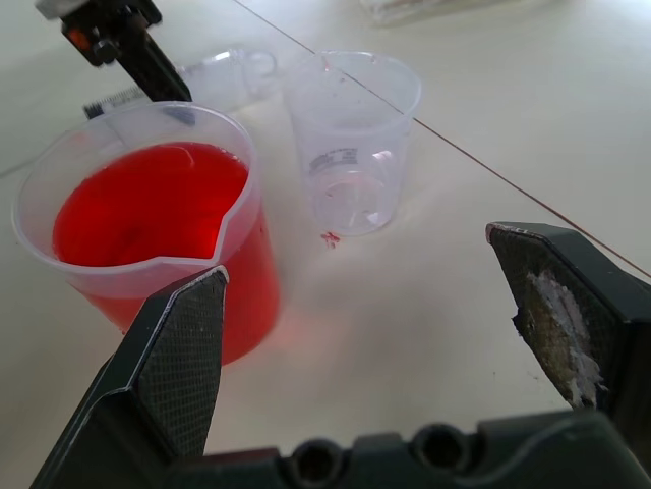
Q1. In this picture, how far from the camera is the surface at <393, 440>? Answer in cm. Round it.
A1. Approximately 5 centimetres.

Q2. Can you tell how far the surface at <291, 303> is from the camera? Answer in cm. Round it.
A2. I'd estimate 23 centimetres.

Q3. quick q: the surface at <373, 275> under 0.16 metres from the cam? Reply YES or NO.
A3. NO

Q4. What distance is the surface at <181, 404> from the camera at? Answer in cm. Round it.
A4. 7 centimetres or so.

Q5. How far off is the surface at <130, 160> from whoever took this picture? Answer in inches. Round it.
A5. About 7 inches.

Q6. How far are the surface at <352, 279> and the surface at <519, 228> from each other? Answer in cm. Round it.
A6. Approximately 15 centimetres.

